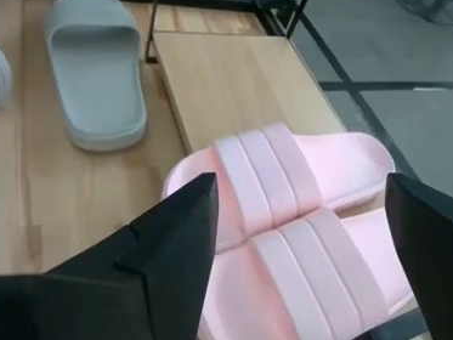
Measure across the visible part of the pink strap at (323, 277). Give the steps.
Physical span ≈ 6.5 cm
Edge pixels: (282, 297), (362, 259)
Span in the image = √((362 − 282)² + (297 − 259)²) = 89 px
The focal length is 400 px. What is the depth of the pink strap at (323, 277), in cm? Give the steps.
Depth = focal length × physical span / span in the image = 400 × 6.5 / 89 = 29.2 cm
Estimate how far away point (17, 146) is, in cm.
37.4
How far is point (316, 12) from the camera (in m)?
2.641
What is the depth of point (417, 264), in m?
0.088
